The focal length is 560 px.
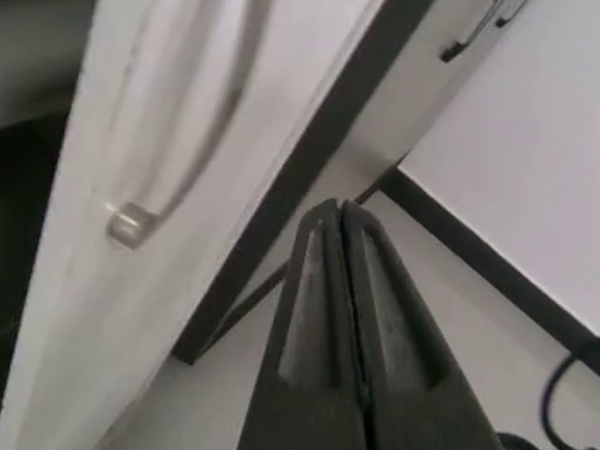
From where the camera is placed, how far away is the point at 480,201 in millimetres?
1113

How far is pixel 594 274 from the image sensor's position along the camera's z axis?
3.566ft

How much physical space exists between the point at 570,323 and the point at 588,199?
0.254 metres

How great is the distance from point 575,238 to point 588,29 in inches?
15.11

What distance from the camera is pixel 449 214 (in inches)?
44.52

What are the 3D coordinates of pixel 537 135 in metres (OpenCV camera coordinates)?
(0.440, -0.167, 1.035)

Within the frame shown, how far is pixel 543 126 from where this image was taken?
1026mm

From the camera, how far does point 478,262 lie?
1131mm

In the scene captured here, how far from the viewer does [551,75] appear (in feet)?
3.236

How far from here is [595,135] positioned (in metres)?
0.997

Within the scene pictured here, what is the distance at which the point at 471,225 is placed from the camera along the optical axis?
3.722ft

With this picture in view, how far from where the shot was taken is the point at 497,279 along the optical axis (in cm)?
112.8

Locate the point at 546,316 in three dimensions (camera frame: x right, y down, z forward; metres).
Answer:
(0.494, 0.185, 1.111)

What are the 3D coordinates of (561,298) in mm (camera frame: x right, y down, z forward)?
(530, 149, 1123)
